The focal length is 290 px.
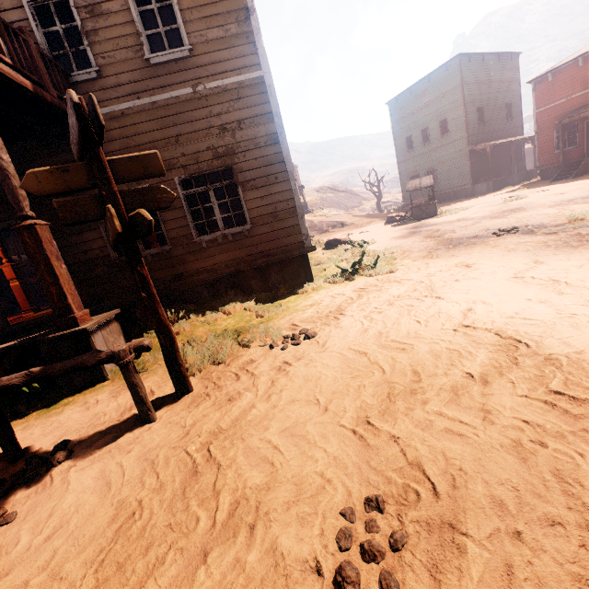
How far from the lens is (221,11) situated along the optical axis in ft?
20.5

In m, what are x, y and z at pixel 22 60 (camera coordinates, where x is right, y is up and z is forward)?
(-4.44, 3.82, 4.80)

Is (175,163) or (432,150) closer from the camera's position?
(175,163)

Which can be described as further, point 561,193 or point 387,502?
point 561,193

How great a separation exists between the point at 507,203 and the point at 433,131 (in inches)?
710

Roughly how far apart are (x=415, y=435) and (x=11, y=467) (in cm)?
406

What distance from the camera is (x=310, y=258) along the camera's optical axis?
12.4 m

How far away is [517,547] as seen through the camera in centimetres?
139

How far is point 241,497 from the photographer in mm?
2051

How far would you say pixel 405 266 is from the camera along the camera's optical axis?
7359 mm

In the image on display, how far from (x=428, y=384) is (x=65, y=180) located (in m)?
4.14

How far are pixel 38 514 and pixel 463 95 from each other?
32.6 metres

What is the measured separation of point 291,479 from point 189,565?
75 centimetres

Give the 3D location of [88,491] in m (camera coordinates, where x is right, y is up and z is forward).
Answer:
(-1.73, -1.66, 2.47)

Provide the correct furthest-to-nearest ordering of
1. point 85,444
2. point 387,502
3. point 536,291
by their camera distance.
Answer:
point 536,291 → point 85,444 → point 387,502

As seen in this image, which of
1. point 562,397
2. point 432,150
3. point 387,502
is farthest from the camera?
point 432,150

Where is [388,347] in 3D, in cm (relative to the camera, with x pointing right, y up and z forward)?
(115, -64, 359)

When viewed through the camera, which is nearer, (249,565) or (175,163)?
(249,565)

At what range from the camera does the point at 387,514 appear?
1682 millimetres

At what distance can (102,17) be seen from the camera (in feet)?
20.0

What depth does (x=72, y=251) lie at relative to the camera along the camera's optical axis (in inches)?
275

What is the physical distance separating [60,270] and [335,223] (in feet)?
74.6

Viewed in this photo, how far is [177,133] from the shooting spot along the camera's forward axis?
667cm
